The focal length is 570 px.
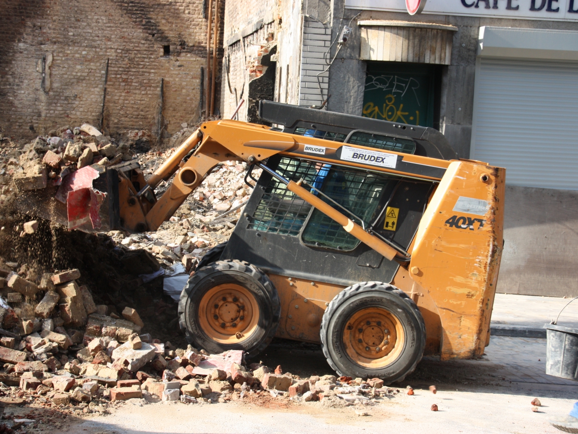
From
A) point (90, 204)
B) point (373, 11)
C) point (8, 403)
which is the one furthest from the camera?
point (373, 11)

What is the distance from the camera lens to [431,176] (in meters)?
5.14

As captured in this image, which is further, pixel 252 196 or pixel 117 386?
pixel 252 196

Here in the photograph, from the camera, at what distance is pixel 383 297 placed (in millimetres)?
4914

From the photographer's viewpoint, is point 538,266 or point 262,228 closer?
point 262,228

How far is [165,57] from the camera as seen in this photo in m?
18.2

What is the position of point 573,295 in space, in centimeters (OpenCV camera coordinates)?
(493, 136, 997)

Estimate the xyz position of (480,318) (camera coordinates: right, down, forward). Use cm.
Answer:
(168, 89, 503)

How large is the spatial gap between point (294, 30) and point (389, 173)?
544cm

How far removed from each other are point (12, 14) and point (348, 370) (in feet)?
56.8

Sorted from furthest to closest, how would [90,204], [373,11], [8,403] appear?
1. [373,11]
2. [90,204]
3. [8,403]

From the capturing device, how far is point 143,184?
5768 mm

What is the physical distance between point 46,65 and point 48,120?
1708 mm

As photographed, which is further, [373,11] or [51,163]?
[373,11]

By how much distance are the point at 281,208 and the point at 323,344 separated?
1.30 metres

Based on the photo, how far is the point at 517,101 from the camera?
9.89 m

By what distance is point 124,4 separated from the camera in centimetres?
1779

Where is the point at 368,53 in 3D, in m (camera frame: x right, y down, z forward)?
(1.27, -2.61, 9.09)

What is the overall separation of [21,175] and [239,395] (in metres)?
2.79

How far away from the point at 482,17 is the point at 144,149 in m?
11.7

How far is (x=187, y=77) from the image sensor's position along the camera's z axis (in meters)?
18.3

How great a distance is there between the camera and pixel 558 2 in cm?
939

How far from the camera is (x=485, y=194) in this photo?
198 inches
